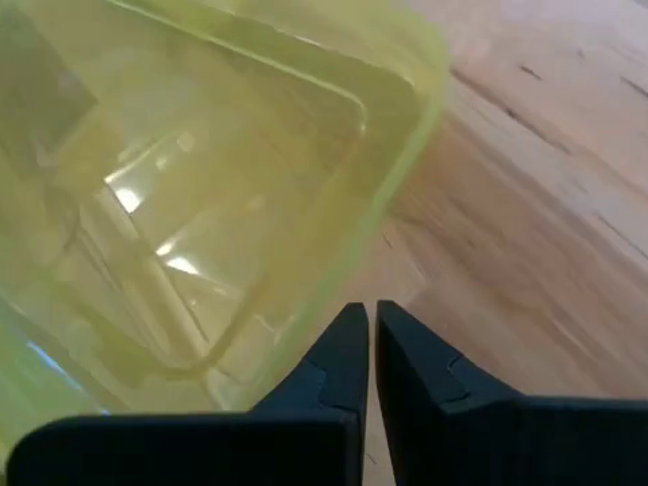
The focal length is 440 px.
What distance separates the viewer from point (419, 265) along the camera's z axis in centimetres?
12.3

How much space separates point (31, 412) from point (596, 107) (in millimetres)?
201

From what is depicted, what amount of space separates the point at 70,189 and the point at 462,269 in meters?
0.14

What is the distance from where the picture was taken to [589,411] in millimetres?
34

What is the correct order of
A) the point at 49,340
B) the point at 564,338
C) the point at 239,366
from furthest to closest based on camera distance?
the point at 49,340 > the point at 239,366 > the point at 564,338

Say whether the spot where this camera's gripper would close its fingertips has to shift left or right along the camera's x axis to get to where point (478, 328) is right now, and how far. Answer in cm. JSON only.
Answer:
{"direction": "right", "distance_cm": 3.0}

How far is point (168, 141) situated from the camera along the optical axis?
0.16 meters

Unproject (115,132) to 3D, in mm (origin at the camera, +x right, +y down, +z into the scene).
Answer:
(-79, -41, 164)

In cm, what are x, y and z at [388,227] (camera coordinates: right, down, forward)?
(1.9, -0.5, 12.8)

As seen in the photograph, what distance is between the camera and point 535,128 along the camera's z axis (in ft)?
0.40

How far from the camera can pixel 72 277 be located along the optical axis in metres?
0.16

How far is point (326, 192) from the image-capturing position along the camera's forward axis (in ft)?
0.44

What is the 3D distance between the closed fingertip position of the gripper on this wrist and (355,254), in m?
0.03

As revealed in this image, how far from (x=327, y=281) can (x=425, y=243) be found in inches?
1.20

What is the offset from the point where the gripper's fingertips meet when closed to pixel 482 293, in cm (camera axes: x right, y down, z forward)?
(3.1, -0.6, 0.8)

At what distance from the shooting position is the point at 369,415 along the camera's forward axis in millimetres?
116

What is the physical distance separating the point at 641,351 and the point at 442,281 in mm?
49

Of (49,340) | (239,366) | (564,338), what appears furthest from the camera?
(49,340)

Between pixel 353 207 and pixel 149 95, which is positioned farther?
pixel 149 95

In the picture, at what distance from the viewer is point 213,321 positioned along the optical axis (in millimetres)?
136

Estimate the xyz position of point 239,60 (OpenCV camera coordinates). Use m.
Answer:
(-0.030, -0.066, 0.158)

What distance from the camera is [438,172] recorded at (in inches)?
5.03

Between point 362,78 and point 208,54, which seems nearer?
point 362,78

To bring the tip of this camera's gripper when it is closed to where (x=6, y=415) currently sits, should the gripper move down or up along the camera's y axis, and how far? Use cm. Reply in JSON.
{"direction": "down", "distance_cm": 4.0}

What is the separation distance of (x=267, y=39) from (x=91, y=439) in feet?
0.49

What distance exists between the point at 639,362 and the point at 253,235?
0.11 meters

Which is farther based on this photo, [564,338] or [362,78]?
[362,78]
